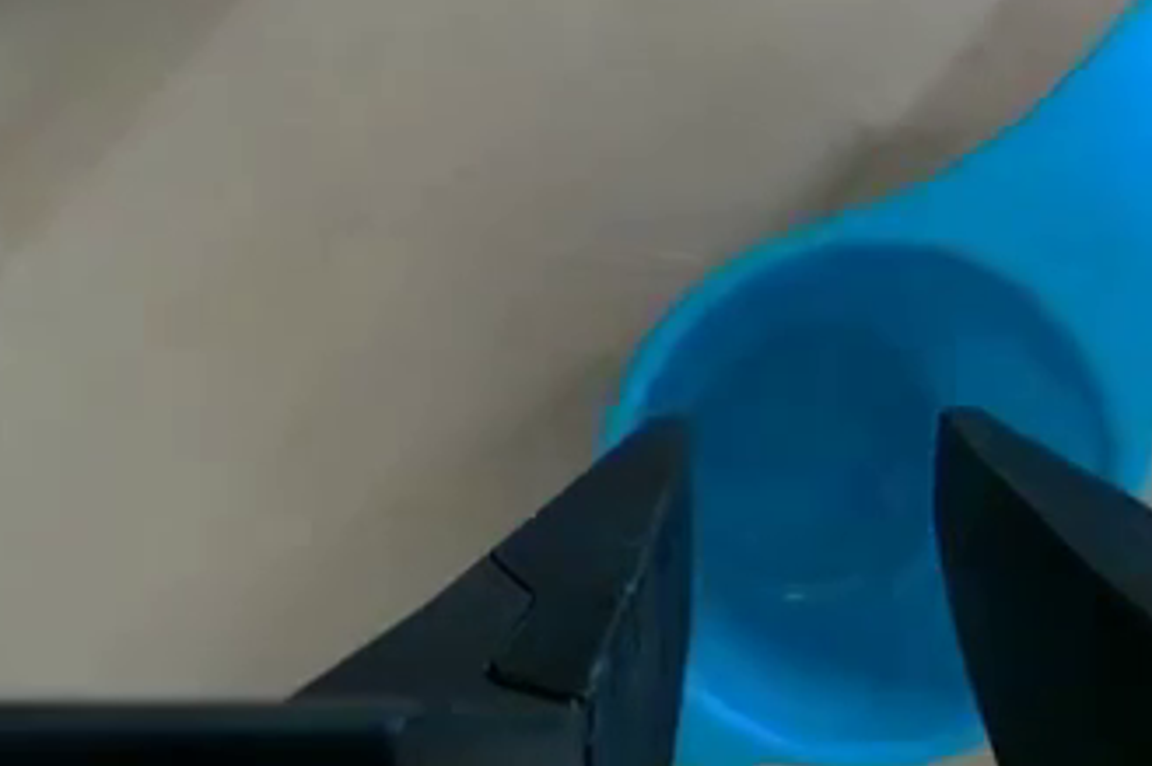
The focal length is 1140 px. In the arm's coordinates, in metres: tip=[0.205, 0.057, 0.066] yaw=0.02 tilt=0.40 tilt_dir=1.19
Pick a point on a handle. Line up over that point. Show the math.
Handle: at (1118, 183)
Spot straight below the gripper: (736, 408)
Gap right in the image ≈ 0.050 m
Gap up in the image ≈ 0.030 m
Image right, in the arm's axes = (cos(yaw), sin(yaw)) = (cos(0.02), sin(0.02)) = (1.000, 0.020)
Image up, in the arm's axes = (-sin(yaw), cos(yaw)) = (-0.020, 1.000)
Move = gap right * image right + gap up * image up = 0.050 * (1.000, 0.020) + 0.030 * (-0.020, 1.000) = (0.049, 0.031) m
New position = tip + move = (0.205, 0.057) + (0.049, 0.031) = (0.254, 0.088) m
Distance to move = sqrt(0.049^2 + 0.031^2) = 0.058 m
Already lined up (within 0.02 m)? 0.058 >= 0.02, so no
